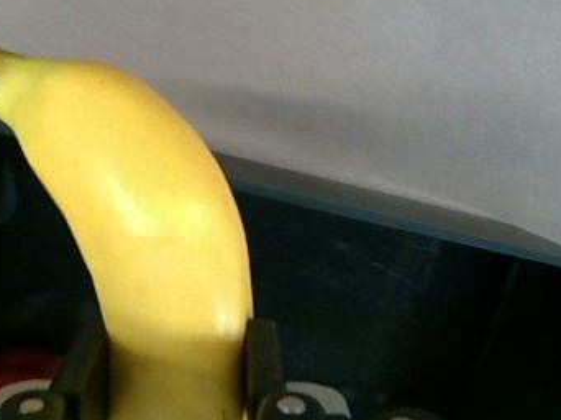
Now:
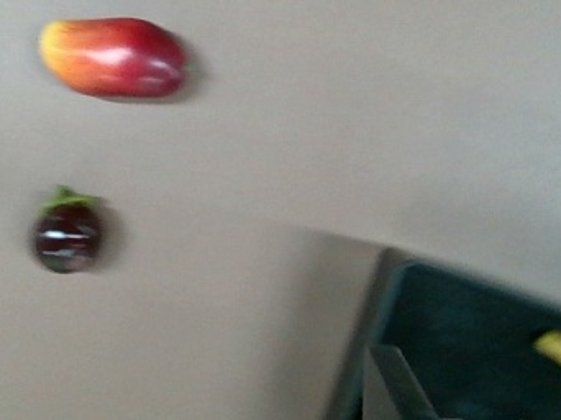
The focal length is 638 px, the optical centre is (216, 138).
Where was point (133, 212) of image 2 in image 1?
out of view
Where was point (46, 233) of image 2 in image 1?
out of view
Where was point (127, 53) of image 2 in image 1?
out of view
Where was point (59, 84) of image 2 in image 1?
out of view
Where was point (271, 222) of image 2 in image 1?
out of view
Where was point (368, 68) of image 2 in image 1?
out of view
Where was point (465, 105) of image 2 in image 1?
out of view
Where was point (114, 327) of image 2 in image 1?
out of view
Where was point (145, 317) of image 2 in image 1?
out of view
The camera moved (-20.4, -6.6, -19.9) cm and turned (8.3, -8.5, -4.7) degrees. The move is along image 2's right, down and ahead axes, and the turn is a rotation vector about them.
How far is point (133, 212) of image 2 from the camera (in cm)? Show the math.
Match in image 1: out of view, so can't triangulate
Depth by eye ≈ 55.2 cm
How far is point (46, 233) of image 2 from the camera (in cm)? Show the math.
Match in image 1: out of view, so can't triangulate
Depth by eye ≈ 50.7 cm
